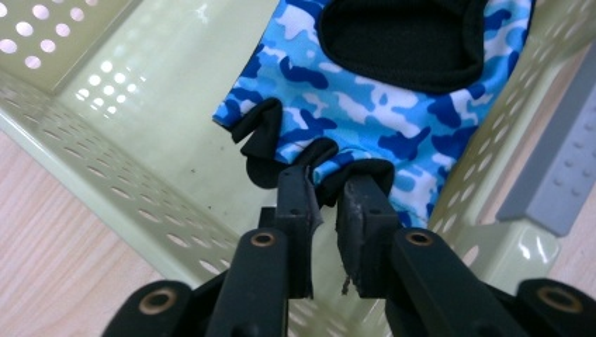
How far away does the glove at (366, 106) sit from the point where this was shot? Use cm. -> Maybe 9.7 cm.
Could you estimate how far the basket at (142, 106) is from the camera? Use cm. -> It's roughly 20.8 cm from the lens.
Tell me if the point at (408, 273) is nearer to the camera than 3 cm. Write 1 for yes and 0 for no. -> 0
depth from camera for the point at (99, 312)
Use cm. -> It's roughly 17.3 cm from the lens.
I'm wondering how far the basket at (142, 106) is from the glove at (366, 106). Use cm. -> About 17.1 cm apart.
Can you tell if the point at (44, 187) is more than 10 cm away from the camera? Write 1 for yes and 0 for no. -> 1
